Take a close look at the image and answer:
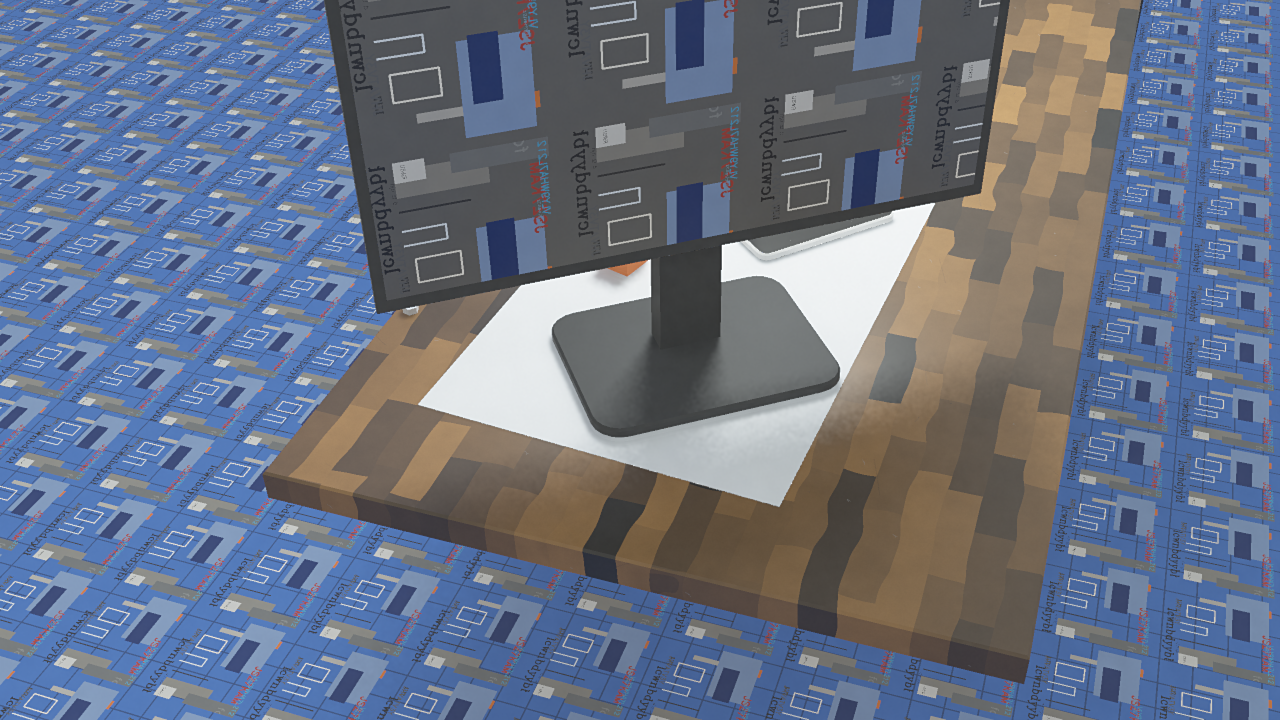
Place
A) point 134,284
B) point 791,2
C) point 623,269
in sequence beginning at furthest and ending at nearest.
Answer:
point 134,284
point 623,269
point 791,2

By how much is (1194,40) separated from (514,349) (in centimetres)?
273.6

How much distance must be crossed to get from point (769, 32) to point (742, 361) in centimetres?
28.7

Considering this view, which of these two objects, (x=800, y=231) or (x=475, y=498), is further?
(x=800, y=231)

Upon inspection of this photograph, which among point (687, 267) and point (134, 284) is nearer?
point (687, 267)

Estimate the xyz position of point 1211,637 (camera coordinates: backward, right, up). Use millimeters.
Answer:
(-1959, 795, -386)

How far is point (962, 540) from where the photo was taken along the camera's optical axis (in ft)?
3.428

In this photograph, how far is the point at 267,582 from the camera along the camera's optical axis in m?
2.077

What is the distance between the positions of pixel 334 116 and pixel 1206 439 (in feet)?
6.495

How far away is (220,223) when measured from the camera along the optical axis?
2.858 meters

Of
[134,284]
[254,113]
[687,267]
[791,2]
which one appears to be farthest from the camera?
[254,113]

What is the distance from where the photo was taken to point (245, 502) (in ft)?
7.257

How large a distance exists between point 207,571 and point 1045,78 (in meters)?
1.366

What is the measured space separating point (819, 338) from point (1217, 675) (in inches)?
40.44

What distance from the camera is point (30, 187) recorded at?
2.985 m

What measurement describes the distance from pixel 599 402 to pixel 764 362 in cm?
14.8

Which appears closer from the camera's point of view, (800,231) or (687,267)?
(687,267)

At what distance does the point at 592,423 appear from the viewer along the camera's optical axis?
3.773 feet

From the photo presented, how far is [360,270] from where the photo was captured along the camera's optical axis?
106.87 inches

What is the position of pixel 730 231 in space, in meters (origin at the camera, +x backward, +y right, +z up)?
(-1.153, 0.074, 0.105)

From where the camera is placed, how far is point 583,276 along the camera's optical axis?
1.324m

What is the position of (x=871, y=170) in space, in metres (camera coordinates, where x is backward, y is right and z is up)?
(-1.161, 0.191, 0.156)

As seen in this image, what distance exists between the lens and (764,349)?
3.984ft
